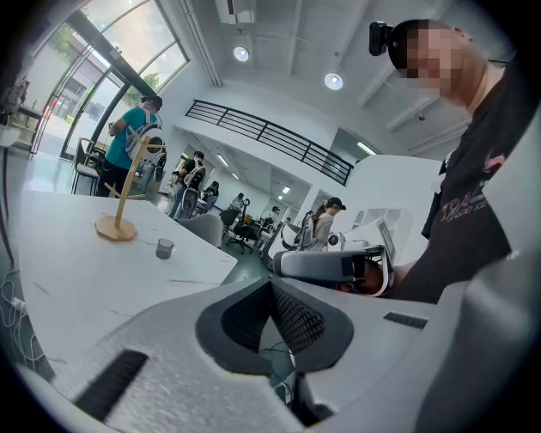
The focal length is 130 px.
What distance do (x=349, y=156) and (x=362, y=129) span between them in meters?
1.088

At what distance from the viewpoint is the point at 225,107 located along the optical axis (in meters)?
3.452

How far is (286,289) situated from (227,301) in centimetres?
4.1

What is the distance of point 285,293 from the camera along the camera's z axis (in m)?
0.084

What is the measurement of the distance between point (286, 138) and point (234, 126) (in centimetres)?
167.6

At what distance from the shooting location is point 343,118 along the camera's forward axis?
328.3 centimetres

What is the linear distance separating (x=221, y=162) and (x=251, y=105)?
245.8cm

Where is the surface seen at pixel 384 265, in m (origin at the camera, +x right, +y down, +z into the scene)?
(0.136, 0.059, 0.121)

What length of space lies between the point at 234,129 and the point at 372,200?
13.784 ft

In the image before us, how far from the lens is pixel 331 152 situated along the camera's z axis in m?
3.528

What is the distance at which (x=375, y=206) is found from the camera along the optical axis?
6.448 ft

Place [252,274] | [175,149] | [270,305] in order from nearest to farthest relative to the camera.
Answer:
1. [270,305]
2. [252,274]
3. [175,149]

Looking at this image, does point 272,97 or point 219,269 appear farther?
point 272,97

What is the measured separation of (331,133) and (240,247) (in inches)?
170.33

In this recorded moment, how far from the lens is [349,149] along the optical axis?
359.0 centimetres

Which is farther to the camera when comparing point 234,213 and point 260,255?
point 260,255

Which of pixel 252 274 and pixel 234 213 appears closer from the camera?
pixel 252 274

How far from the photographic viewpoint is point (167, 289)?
26.0cm

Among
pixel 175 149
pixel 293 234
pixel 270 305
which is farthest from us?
pixel 175 149

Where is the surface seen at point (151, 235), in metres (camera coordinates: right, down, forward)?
(-0.477, 0.080, 0.411)

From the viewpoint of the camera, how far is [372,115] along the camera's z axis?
120.52 inches

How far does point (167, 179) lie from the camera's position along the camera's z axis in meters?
4.259

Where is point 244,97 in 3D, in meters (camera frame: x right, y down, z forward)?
(-0.889, -4.045, 3.417)
